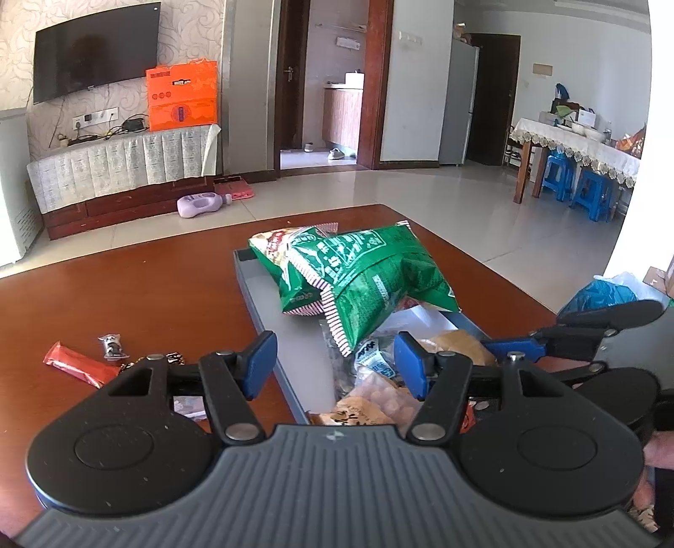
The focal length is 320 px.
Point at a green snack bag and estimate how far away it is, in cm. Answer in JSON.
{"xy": [363, 272], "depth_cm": 23.9}
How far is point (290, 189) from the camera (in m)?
2.179
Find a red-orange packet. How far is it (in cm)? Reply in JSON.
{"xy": [87, 369], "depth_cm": 20.6}
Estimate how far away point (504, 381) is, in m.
0.075
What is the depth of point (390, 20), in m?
2.136
